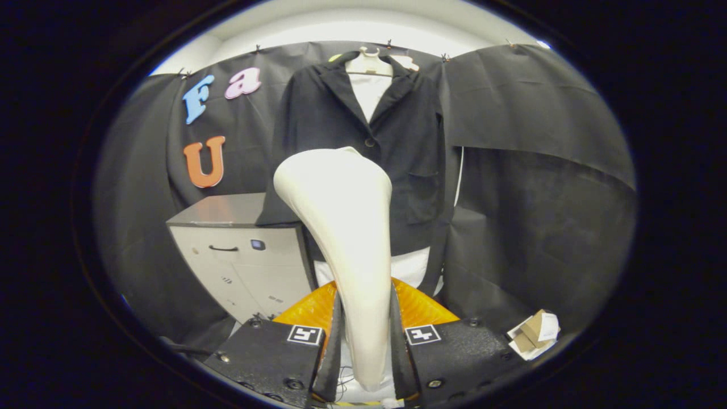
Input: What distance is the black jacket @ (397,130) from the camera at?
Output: 41.7 cm
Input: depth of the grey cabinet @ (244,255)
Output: 42.7 cm
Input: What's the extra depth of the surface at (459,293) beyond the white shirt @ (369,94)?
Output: 36.2 cm
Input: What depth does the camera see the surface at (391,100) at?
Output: 37.1 cm
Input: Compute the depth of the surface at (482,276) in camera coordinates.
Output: 64.2 cm
